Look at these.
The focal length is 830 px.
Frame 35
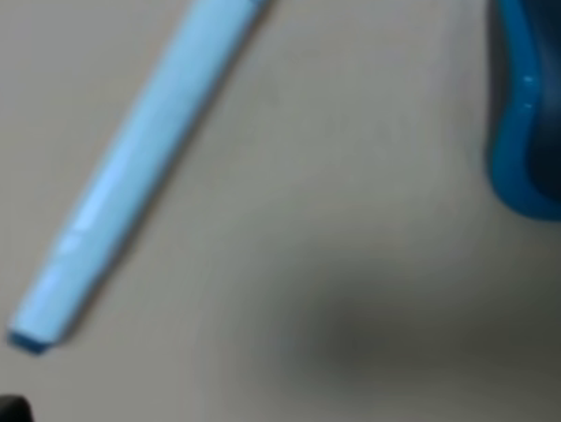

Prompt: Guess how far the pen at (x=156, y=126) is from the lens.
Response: Around 24.7 cm.

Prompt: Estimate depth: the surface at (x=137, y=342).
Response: I'd say 26.2 cm.

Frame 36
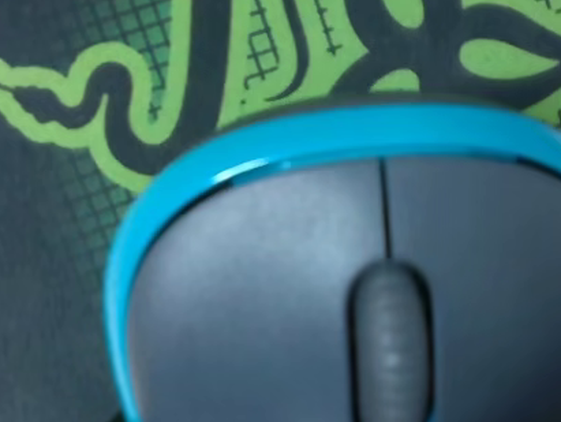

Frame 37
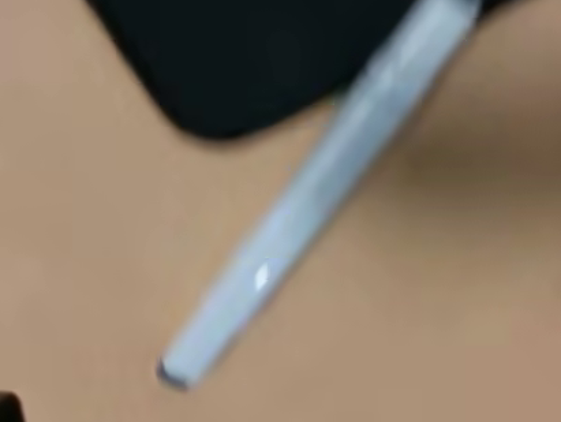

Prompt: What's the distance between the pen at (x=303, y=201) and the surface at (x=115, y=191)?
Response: It comes to 5.9 cm.

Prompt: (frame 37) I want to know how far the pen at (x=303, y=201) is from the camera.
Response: That's 25.4 cm.

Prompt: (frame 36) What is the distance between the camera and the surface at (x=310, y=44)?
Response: That's 16.2 cm.

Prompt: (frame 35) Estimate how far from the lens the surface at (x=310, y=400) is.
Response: Somewhere near 27.2 cm.

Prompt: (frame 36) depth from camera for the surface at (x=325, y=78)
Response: The depth is 16.3 cm.

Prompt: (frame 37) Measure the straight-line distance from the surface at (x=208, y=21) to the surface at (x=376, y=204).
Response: I get 7.5 cm.

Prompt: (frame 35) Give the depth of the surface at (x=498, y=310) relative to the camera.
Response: About 27.7 cm.

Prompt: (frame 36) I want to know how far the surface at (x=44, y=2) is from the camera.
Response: It's about 16.5 cm away.

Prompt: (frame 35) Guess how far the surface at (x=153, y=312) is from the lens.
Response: The camera is 26.1 cm from the surface at (x=153, y=312).

